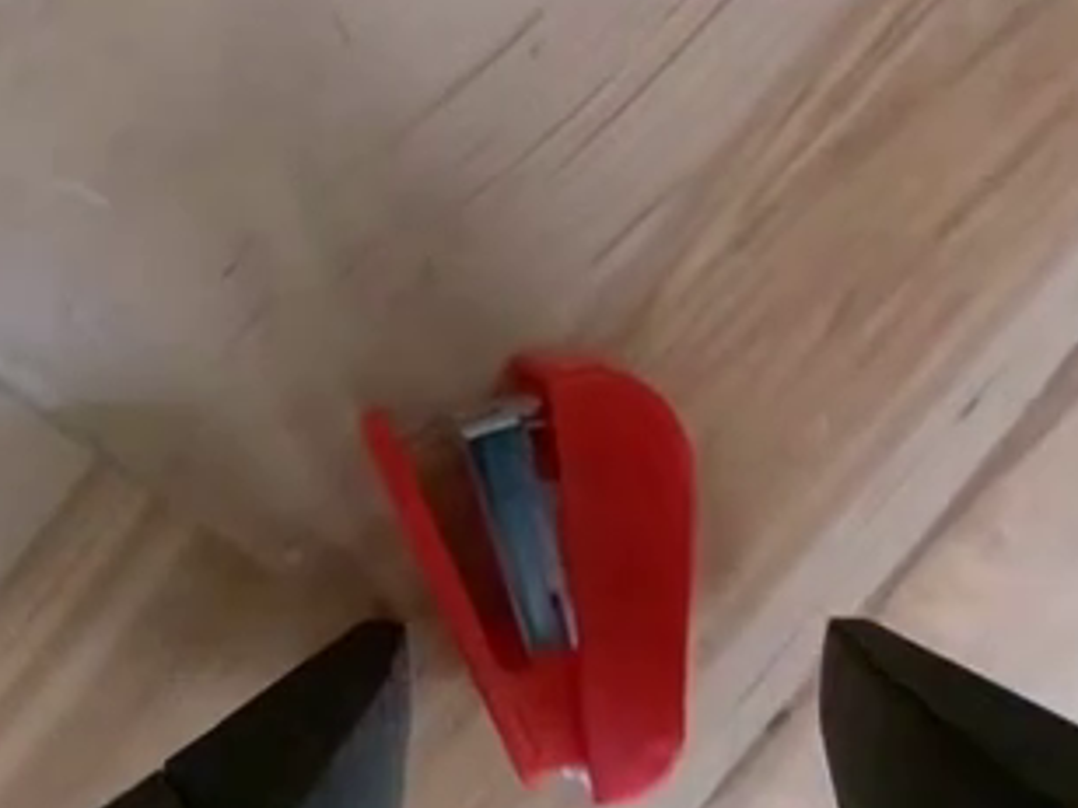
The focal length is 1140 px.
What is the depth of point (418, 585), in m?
0.108
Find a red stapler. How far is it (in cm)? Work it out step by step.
Location: (575, 449)
Opposite edges: (448, 627), (689, 525)
Apparent size = √((689 − 448)² + (627 − 525)²) = 262 px
True size ≈ 2.3 cm
Depth = focal length × true size / apparent size = 1140 × 2.3 / 262 = 10.0 cm
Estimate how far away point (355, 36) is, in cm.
9.6
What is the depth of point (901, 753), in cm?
8.7
